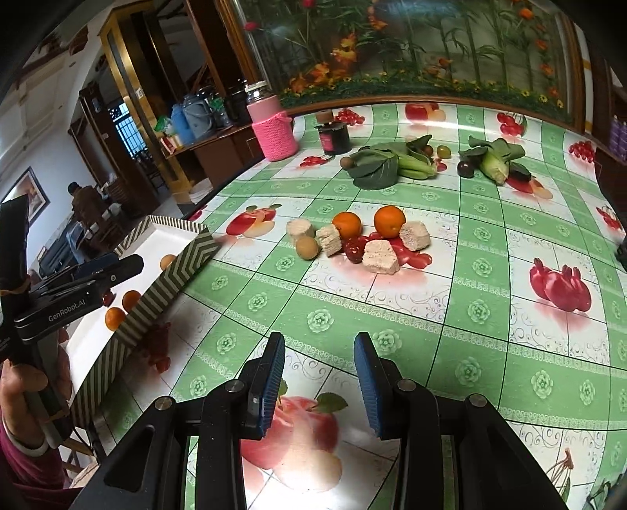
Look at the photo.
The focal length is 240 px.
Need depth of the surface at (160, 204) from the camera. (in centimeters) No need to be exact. 310
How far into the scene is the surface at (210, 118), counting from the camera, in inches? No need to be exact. 48
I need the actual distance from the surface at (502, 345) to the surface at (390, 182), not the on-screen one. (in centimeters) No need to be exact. 25
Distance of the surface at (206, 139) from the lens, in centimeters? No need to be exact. 130
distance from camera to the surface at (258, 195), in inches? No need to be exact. 15
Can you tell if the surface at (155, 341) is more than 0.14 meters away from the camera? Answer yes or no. yes
